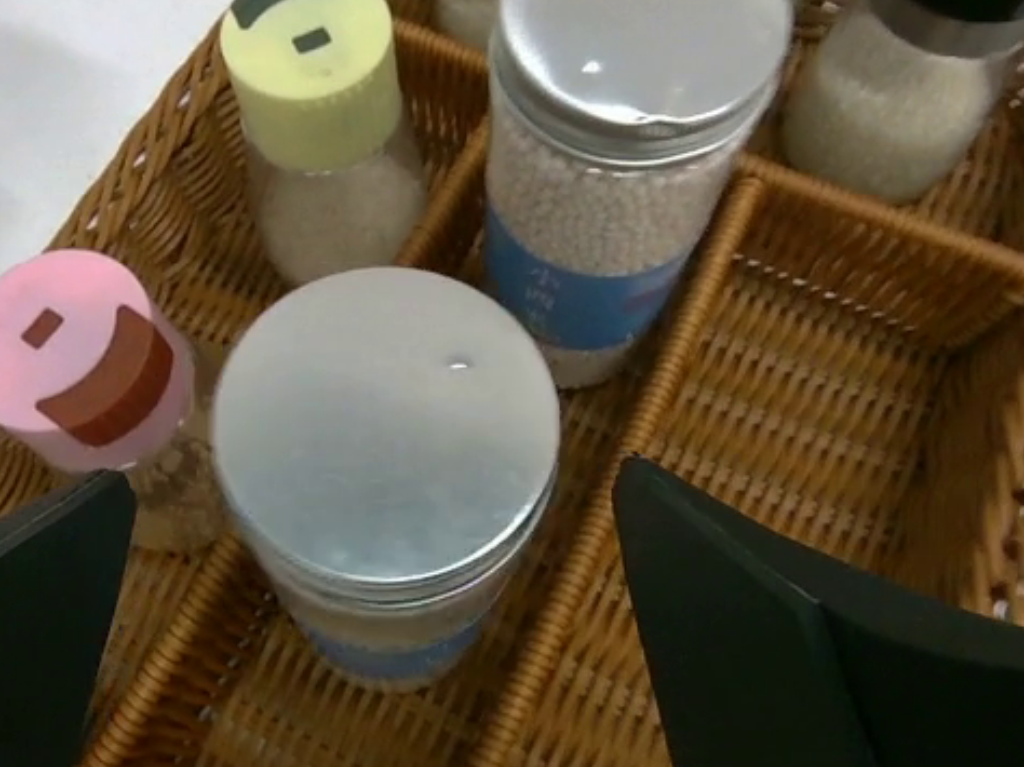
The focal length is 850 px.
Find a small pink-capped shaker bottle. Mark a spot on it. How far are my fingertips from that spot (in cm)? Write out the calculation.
Where the fingertips would meet: pixel (370, 485), depth ~ 14.9 cm
Small pink-capped shaker bottle: pixel (72, 357), depth ~ 19.3 cm
Ahead = object depth - fingertip depth = 19.3 - 14.9 = 4.4 cm
Right of the fingertips ~ -6.9 cm
Down from the fingertips ~ -2.3 cm
Straight-line distance = sqrt(ahead**2 + right**2 + down**2) = sqrt(4.4**2 + (-6.9)**2 + (-2.3)**2) = 8.5 cm
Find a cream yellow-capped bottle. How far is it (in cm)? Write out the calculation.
Location: (340, 195)
Opposite edges: (246, 136), (402, 104)
Apparent size = sqrt((402 - 246)**2 + (136 - 104)**2) = 159 px
Real size ~ 4.6 cm
Distance from the camera = focal length * real size / apparent size = 850 * 4.6 / 159 = 24.6 cm
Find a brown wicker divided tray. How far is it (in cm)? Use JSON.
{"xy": [858, 372], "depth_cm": 29.1}
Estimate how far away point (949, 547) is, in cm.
23.4
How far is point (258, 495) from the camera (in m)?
0.147
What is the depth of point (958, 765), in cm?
5.8
